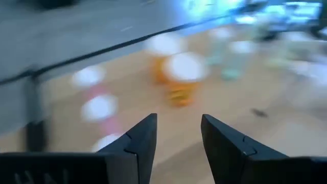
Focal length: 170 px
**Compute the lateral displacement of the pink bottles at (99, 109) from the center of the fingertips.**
Left 0.077 meters.

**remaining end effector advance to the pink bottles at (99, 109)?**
Roughly 0.057 meters.

